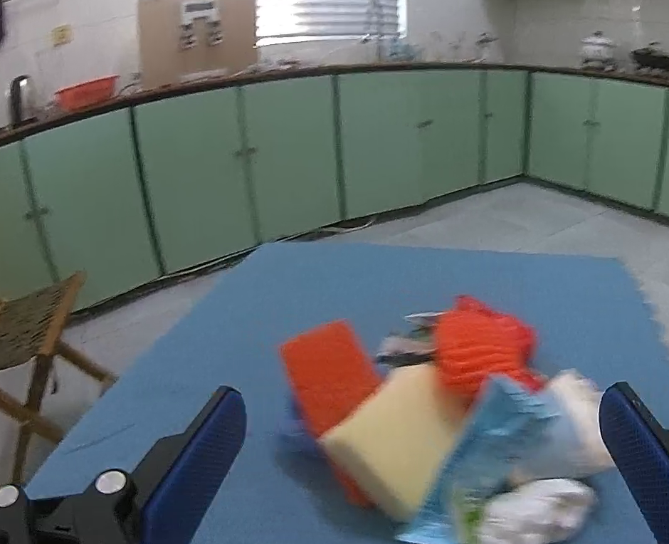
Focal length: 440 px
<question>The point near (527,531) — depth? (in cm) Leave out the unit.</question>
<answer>18.9</answer>
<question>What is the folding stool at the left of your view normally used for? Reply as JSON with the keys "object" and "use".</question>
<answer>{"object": "folding stool", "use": "sitting on"}</answer>
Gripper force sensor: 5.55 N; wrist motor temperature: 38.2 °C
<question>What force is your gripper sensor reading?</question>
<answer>5.55 N</answer>
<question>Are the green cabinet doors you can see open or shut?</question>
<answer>Shut</answer>
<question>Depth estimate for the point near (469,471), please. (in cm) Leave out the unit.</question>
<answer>21.4</answer>
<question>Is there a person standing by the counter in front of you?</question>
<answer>No, nobody is there.</answer>
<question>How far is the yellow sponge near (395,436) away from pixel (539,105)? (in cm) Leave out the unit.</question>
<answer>243.5</answer>
